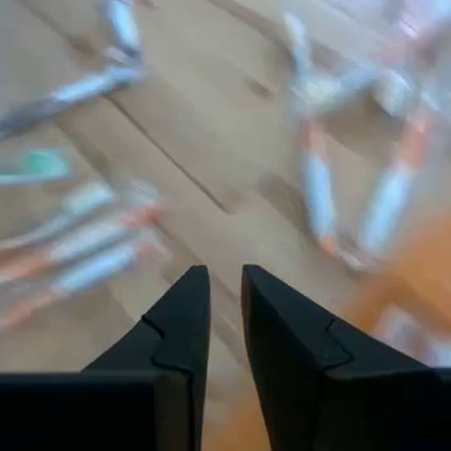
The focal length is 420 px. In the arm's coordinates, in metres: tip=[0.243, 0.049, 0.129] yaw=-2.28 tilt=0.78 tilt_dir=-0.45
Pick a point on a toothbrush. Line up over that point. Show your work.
Toothbrush: pixel (93, 197)
Going straight down, the gripper lands at: (273, 341)
Offset right in the picture ≈ -0.117 m
Offset up in the picture ≈ 0.100 m
Picture right, in the arm's axes = (cos(yaw), sin(yaw)) = (cos(-2.28), sin(-2.28)) = (-0.651, -0.759)
Picture up, in the arm's axes = (-sin(yaw), cos(yaw)) = (0.759, -0.651)
Move = offset right * picture right + offset up * picture up = -0.117 * (-0.651, -0.759) + 0.100 * (0.759, -0.651) = (0.152, 0.024) m
Target = tip + move = (0.243, 0.049) + (0.152, 0.024) = (0.395, 0.073) m
Length of the move = sqrt(0.152^2 + 0.024^2) = 0.154 m
Already lined up (within 0.02 m)? 0.154 >= 0.02, so no
